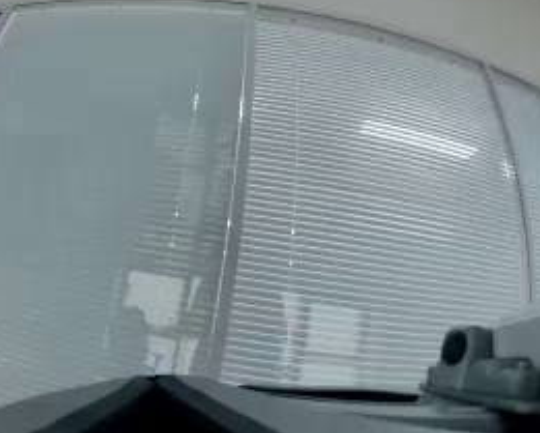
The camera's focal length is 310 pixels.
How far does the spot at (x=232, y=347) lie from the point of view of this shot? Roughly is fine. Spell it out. seven hundred eighty-nine millimetres
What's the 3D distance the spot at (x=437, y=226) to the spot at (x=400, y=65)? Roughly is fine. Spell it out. six hundred seventy-nine millimetres
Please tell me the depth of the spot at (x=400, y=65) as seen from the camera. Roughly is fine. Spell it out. one thousand two hundred eighty-eight millimetres
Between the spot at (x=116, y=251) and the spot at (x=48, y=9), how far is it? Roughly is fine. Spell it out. one thousand two hundred seven millimetres
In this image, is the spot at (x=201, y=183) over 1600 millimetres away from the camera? nope
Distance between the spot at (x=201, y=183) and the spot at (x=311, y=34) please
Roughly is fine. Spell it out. eight hundred thirteen millimetres
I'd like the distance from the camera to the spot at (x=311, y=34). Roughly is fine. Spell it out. one thousand two hundred thirty-four millimetres
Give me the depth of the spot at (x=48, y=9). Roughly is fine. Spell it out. one thousand twenty-two millimetres
